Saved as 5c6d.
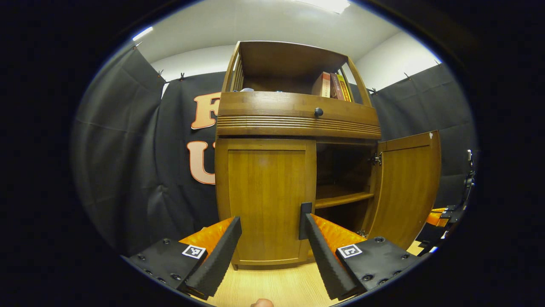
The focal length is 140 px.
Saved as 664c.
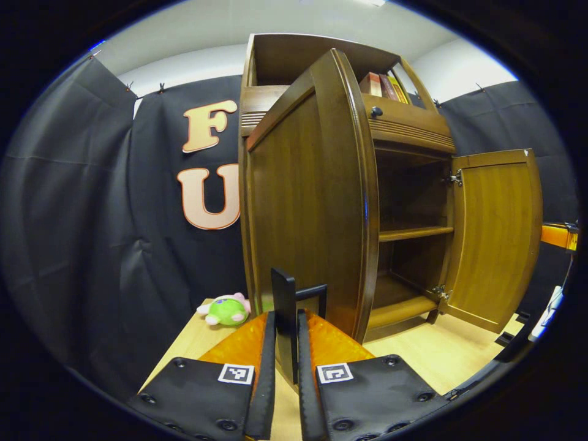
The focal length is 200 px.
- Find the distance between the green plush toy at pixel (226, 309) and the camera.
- ~55.8 cm
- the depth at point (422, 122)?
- ~37.1 cm
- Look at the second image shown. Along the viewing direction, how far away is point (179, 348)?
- ~38.5 cm
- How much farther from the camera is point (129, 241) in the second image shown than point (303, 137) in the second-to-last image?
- 23.4 cm
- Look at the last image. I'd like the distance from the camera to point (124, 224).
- ~59.6 cm
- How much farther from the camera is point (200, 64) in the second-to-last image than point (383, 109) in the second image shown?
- 60.7 cm
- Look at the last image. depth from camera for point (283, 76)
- ~68.8 cm
